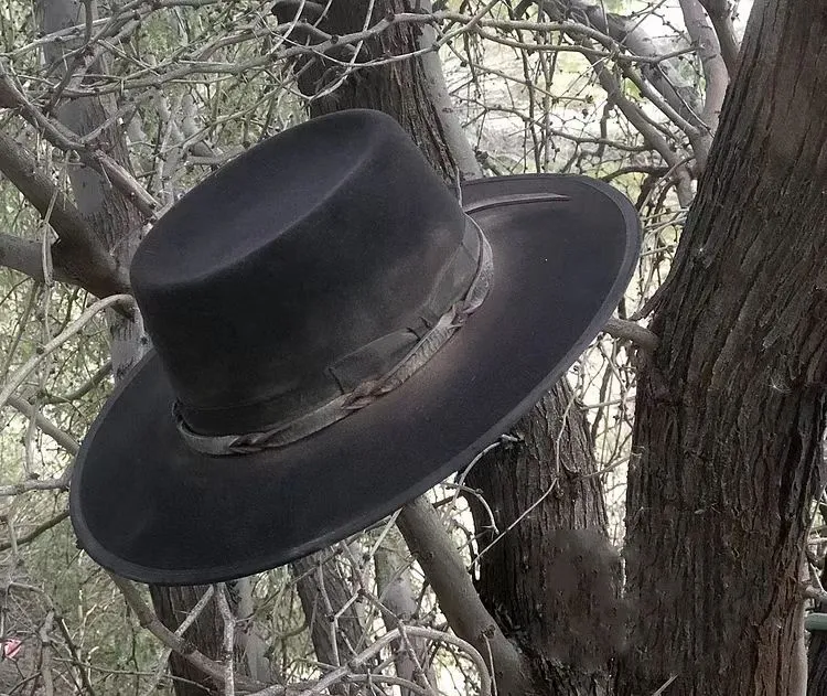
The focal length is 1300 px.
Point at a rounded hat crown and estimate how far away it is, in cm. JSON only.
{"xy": [300, 269], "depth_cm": 69.3}
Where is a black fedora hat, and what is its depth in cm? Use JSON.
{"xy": [334, 344], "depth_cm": 71.0}
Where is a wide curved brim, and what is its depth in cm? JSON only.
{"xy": [374, 443], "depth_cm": 72.6}
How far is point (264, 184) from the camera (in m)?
0.80
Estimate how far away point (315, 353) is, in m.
0.71
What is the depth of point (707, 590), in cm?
89.5
